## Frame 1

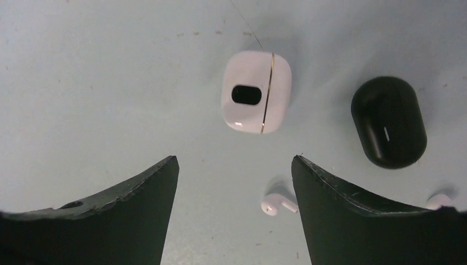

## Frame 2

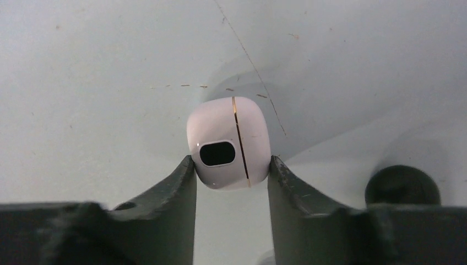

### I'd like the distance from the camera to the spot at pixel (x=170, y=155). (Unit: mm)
152

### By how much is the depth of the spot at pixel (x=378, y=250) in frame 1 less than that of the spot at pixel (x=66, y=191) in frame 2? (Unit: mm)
100

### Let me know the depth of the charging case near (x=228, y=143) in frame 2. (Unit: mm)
123

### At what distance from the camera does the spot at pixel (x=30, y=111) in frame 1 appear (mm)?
185

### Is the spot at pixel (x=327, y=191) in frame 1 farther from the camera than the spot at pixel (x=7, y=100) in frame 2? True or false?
false

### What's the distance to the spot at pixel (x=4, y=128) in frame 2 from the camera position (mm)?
150

